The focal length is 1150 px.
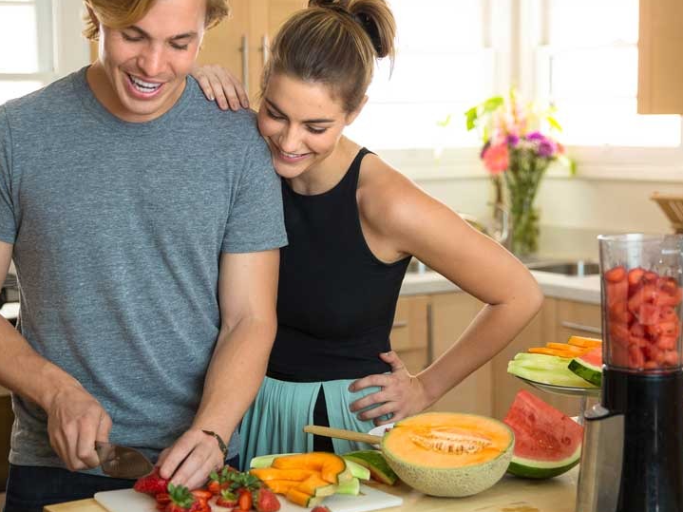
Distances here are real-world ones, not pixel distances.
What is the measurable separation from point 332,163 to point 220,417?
0.52m

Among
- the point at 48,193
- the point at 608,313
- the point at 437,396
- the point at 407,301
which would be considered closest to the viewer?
the point at 608,313

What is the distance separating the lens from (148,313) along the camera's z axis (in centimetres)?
186

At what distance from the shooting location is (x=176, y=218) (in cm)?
185

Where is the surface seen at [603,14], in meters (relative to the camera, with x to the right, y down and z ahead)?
(1.08, -0.99, 4.70)

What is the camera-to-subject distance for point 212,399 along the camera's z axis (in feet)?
5.96

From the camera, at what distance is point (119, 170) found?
184cm

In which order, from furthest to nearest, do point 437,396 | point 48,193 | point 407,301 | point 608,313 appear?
point 407,301 > point 437,396 > point 48,193 > point 608,313

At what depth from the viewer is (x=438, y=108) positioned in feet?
16.3

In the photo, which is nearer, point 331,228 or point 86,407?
point 86,407

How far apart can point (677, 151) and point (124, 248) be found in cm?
299

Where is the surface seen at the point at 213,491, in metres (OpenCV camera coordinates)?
(-0.17, 0.32, 1.56)

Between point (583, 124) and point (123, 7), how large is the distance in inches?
134

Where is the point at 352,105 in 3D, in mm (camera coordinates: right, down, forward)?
(19, -252, 1927)

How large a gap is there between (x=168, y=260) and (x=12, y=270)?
2.00m

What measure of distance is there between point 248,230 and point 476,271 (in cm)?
43

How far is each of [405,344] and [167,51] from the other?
2321 millimetres

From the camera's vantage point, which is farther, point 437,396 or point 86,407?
point 437,396

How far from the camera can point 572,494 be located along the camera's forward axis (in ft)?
5.43

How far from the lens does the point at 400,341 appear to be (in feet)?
12.8

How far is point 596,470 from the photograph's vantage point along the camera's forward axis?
1.48 metres

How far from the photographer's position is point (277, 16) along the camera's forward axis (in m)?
3.85
